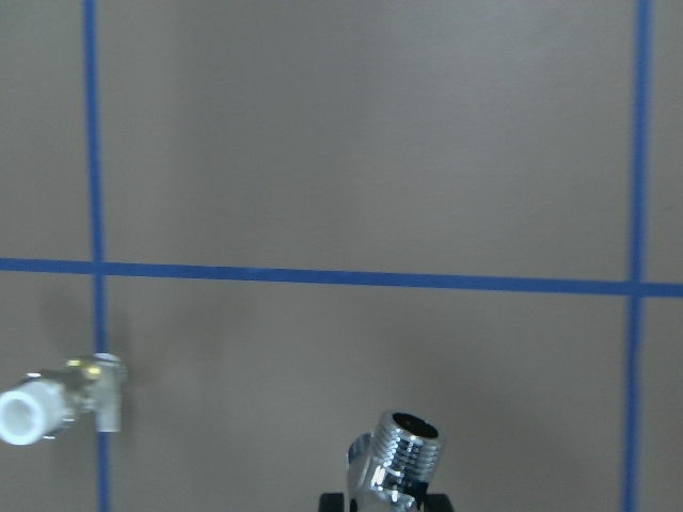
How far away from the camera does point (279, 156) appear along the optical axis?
0.365 meters

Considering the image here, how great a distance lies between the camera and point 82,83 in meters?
0.379

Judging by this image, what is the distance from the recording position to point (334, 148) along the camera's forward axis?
0.361 m

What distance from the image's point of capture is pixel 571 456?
352mm

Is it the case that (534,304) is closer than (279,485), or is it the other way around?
(534,304)

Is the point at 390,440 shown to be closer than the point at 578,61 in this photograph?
Yes

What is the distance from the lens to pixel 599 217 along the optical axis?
0.344 m

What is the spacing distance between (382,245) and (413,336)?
0.229 feet

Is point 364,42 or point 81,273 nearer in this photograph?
point 364,42

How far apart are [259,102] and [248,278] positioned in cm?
13.1

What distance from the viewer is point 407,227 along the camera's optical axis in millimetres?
358

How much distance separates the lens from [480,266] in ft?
1.159

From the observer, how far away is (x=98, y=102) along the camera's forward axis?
37.9cm

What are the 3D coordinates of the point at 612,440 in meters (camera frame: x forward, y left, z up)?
(0.349, -0.192, -0.130)

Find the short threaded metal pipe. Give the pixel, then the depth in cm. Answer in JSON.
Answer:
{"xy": [397, 452], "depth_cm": 14.7}

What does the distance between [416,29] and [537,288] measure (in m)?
0.203

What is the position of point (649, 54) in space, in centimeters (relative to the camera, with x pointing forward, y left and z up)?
(33.7, -21.2, 13.8)

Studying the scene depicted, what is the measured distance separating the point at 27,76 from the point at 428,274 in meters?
0.345
